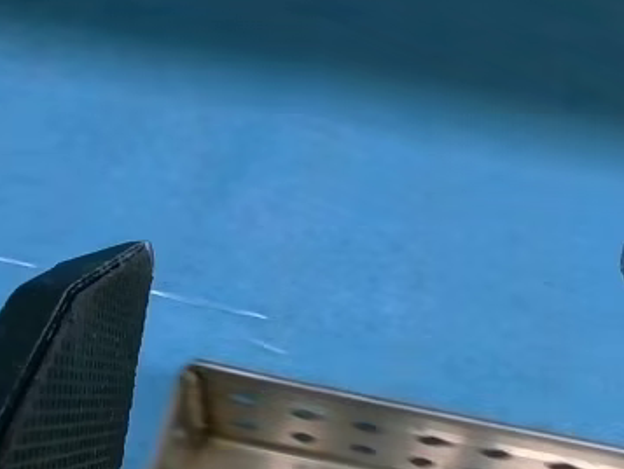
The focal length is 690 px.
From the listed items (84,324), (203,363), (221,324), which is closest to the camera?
(84,324)

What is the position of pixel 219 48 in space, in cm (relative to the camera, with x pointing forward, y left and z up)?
(26.3, 3.6, 7.2)

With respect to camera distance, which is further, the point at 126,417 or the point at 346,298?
the point at 346,298

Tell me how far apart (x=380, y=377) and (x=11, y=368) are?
0.13 metres

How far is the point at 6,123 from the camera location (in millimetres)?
233

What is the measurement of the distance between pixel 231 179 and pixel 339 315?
2.36 inches

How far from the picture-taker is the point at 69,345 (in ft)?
0.24

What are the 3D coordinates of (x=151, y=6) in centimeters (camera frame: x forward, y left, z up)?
(27.7, 6.6, 9.4)

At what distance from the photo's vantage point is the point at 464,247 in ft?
0.69

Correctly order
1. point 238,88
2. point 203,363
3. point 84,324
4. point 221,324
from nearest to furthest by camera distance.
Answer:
1. point 84,324
2. point 203,363
3. point 221,324
4. point 238,88

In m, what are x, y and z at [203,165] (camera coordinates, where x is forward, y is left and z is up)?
(0.225, 0.036, 0.023)

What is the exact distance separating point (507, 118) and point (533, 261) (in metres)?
0.06

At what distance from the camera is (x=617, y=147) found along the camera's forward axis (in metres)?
0.24

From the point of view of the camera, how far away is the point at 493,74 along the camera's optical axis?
0.855ft

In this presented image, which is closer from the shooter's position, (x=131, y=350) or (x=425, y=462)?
(x=131, y=350)

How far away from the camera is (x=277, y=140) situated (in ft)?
0.77

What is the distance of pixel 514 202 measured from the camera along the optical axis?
0.22 meters

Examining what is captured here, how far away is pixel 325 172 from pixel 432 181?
0.116 feet

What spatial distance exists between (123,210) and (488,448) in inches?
4.96

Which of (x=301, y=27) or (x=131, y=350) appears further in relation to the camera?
(x=301, y=27)

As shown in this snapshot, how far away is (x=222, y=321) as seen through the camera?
0.626 ft

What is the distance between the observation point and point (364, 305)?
19.6cm

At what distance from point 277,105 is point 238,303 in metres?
0.08
